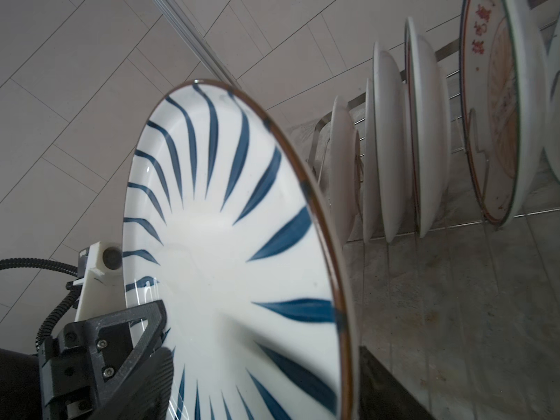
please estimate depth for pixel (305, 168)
Around 6.8 cm.

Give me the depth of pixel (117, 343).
Around 17.3 cm.

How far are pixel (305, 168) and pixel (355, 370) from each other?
Around 5.0 cm.

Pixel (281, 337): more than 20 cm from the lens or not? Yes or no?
No.

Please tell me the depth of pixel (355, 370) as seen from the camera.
Around 5.9 cm.

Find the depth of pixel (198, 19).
Around 64.3 cm.

